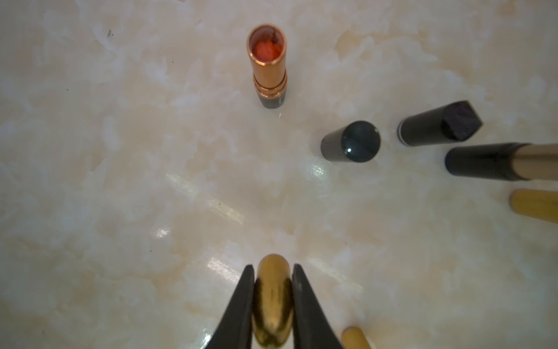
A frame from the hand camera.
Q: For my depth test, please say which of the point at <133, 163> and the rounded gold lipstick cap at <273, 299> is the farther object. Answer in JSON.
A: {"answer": "point at <133, 163>"}
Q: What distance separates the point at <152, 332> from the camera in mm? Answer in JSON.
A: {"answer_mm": 151}
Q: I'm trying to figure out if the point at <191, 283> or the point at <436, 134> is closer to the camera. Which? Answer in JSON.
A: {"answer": "point at <436, 134>"}
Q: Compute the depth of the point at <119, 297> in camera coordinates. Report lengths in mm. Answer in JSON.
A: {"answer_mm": 151}
